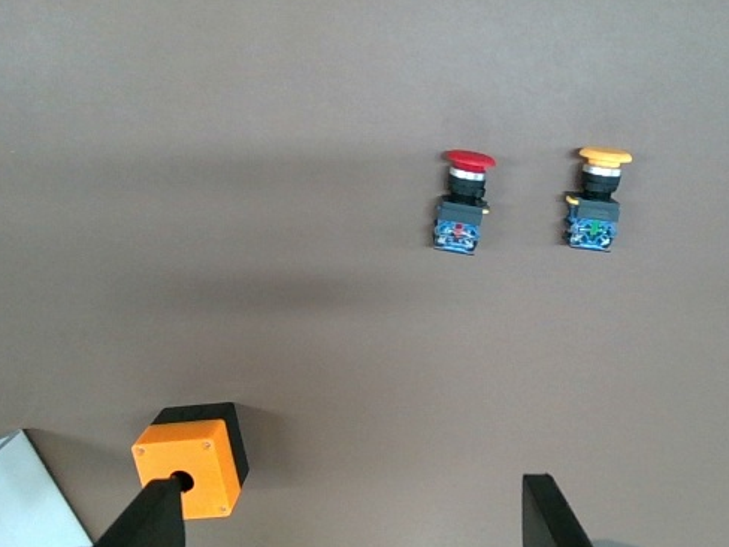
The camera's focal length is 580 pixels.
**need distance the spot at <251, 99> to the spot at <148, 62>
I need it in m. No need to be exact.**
0.08

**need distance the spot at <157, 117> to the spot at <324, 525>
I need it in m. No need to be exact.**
0.41

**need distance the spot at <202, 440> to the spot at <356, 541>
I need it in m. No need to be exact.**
0.20

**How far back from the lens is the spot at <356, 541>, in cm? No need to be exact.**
57

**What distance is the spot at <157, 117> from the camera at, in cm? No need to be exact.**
47

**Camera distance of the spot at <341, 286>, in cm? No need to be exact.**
50

